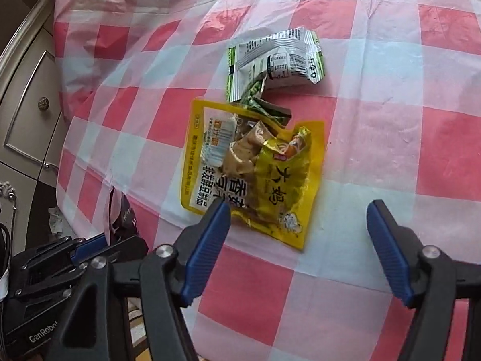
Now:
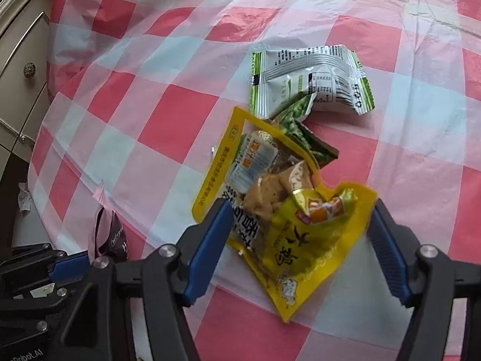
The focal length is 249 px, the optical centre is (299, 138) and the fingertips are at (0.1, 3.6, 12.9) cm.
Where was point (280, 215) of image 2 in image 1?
[261, 164]
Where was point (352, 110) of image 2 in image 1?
[308, 80]
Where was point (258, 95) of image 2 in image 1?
[233, 82]
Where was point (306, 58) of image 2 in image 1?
[266, 44]
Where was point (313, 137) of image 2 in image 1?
[268, 106]
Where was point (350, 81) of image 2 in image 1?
[306, 56]
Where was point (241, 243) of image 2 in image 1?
[235, 208]
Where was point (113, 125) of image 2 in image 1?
[125, 131]
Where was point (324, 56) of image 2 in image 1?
[281, 39]
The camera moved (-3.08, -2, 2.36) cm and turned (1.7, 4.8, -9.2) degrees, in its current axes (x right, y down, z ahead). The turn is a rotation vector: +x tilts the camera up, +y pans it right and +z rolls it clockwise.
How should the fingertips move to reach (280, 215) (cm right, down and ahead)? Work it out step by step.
In image 1: (261, 164)
Lens distortion: small
Corrected for the turn = (261, 164) rotated by (-1.7, -4.8, 9.2) degrees = (235, 164)
Parallax in y = 164 - 215 = -51 px
Pixels from centre = 164 - 138 = 26 px
Depth = (focal length * move down - pixels from centre * move ahead) / parallax = (249 * (-2) - 26 * 2.36) / (-51) = (-498 - 61.36) / (-51) = -559.36 / (-51) = 11.0 cm
Right of the camera = (x - centre x) * depth / focal length = (280 - 299) * 11.0 / 249 = -0.8 cm
Down from the camera = (y - centre y) * depth / focal length = (215 - 138) * 11.0 / 249 = 3.4 cm
Offset = (right, down, depth) - fingertips = (-0.8, 3.4, 11.0) - (0.1, 3.6, 12.9) = (-0.9, -0.2, -1.9) cm
Is that point where the fingertips would close? yes
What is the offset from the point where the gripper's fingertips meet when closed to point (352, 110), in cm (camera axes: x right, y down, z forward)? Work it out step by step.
In image 1: (308, 80)
Lens distortion: small
Corrected for the turn = (308, 80) rotated by (-1.7, -4.8, 9.2) degrees = (296, 88)
Parallax in x = 296 - 352 = -56 px
Pixels from centre = 296 - 299 = -3 px
Depth = (focal length * move right - pixels from centre * move ahead) / parallax = (249 * (-3.08) - (-3) * 2.36) / (-56) = (-766.92 - (-7.08)) / (-56) = -759.84 / (-56) = 13.6 cm
Right of the camera = (x - centre x) * depth / focal length = (352 - 299) * 13.6 / 249 = 2.9 cm
Down from the camera = (y - centre y) * depth / focal length = (110 - 138) * 13.6 / 249 = -1.5 cm
Offset = (right, down, depth) - fingertips = (2.9, -1.5, 13.6) - (0.1, 3.6, 12.9) = (2.8, -5.1, 0.7) cm
Is that point where the fingertips would close? no
